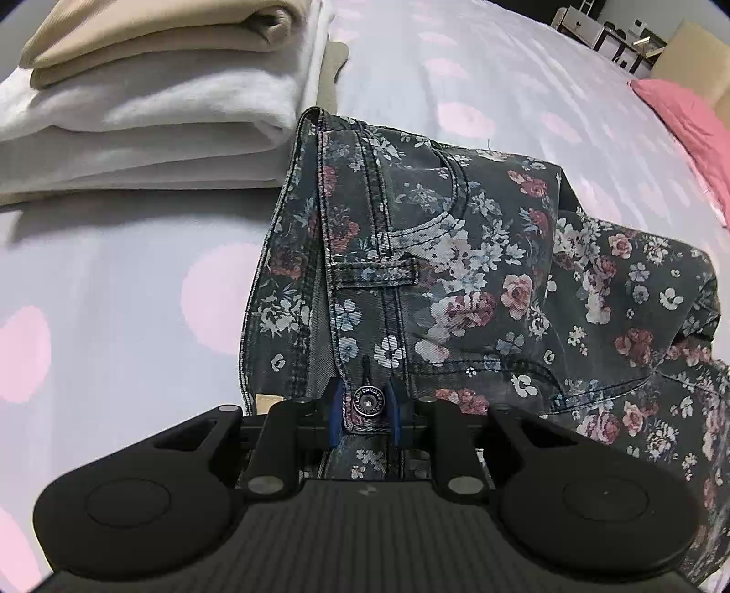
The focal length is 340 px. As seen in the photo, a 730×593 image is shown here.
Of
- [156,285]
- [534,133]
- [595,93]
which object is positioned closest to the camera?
[156,285]

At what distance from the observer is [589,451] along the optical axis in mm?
62

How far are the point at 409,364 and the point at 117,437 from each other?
0.486ft

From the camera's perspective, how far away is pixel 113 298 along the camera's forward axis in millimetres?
148

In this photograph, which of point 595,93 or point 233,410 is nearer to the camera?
point 233,410

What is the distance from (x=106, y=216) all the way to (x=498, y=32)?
726mm

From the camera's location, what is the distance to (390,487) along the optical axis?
2.40 inches

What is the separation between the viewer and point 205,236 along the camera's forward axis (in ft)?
0.571

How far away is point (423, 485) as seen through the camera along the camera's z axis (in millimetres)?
61

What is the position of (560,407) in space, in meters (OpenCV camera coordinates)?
(0.104, 0.055, 0.163)

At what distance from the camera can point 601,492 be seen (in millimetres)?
49

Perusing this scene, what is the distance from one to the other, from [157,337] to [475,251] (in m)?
0.166

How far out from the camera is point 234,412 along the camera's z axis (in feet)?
0.299

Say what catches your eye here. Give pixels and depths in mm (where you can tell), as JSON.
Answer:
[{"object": "pink cloth", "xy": [685, 122]}, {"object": "metal button", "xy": [368, 402], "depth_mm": 142}]

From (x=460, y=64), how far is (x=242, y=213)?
14.01 inches

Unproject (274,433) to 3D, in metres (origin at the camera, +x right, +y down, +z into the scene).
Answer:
(-0.025, 0.032, 0.081)

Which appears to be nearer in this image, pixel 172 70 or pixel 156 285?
pixel 172 70

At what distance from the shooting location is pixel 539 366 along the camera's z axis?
0.545ft
